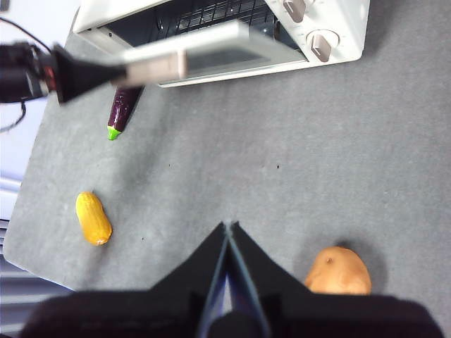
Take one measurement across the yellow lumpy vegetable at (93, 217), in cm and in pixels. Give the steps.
Real span ≈ 5.0 cm
Endpoints: (79, 223), (105, 214)
Span in pixels = √((105 - 79)² + (223 - 214)²) = 28 px
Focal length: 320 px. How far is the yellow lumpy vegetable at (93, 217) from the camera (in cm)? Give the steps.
Distance = focal length × real span / span in pixels = 320 × 5.0 / 28 = 57.1 cm
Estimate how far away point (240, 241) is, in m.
0.109
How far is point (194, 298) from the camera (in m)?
0.062
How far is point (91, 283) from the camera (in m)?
0.608
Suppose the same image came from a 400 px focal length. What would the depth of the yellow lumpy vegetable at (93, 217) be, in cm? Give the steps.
Distance = focal length × real span / span in pixels = 400 × 5.0 / 28 = 71.4 cm
